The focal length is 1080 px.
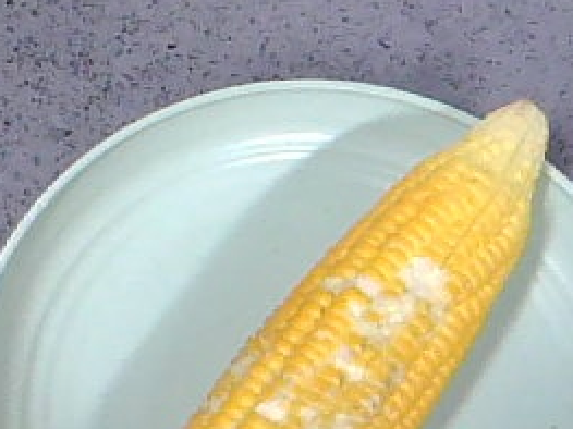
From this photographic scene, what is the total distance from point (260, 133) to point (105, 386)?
0.305 feet

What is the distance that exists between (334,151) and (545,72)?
84 millimetres

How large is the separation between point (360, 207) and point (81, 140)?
0.305 ft

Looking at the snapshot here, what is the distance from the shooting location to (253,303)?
0.316 m

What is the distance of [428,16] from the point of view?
1.250ft

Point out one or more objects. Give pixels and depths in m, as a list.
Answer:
- green plate (133, 286): 0.314 m
- cob (327, 403): 0.256 m

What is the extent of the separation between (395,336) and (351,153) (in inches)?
3.39

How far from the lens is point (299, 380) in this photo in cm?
25.7

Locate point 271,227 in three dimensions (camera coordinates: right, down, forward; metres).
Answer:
(-0.005, 0.004, 0.327)

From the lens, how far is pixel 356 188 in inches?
13.09

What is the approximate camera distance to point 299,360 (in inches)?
10.22

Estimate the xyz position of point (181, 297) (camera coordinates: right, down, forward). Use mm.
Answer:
(-30, 24, 314)

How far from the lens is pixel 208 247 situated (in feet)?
1.060

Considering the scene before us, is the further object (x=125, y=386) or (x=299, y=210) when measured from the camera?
(x=299, y=210)

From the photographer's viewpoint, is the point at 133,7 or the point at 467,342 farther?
the point at 133,7

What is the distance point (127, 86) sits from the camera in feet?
1.178

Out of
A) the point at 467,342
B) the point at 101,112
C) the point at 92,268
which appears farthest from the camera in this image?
the point at 101,112

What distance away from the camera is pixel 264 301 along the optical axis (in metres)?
0.316
